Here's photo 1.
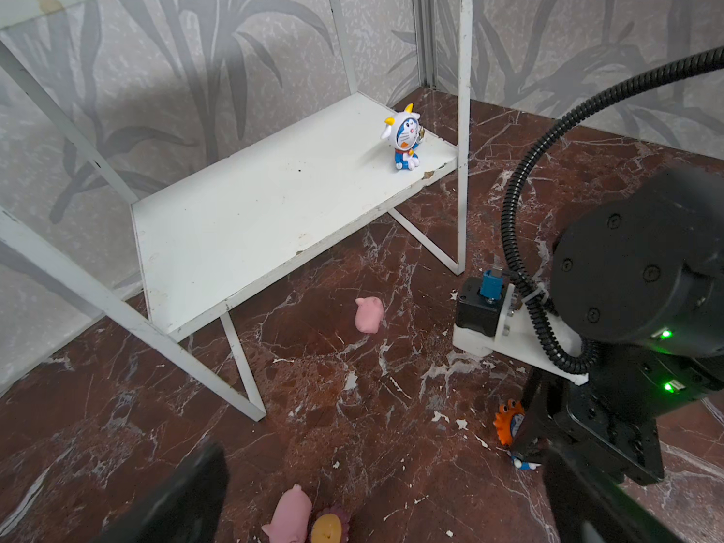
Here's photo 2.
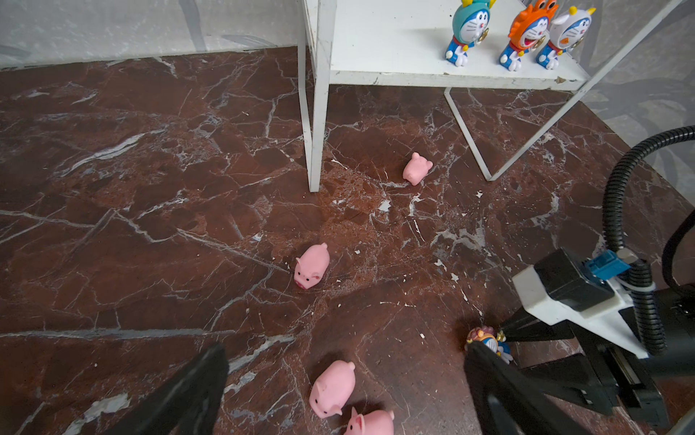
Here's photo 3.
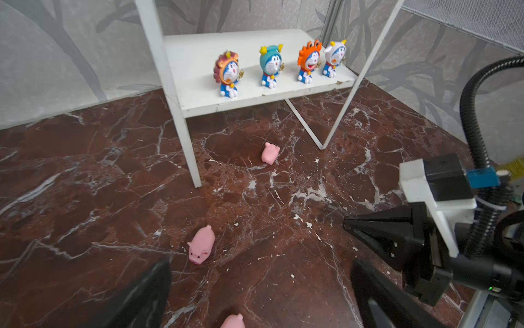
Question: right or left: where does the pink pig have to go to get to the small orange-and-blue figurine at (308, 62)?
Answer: right

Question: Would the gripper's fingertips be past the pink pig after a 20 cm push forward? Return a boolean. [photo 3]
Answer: true

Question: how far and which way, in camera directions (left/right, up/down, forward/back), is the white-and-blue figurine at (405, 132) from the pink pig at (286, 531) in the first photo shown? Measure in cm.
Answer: right by 9.9 cm; up by 31.1 cm; forward by 0.4 cm

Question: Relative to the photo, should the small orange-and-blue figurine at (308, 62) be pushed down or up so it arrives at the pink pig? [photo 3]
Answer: down

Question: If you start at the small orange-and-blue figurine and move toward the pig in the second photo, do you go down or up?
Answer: down

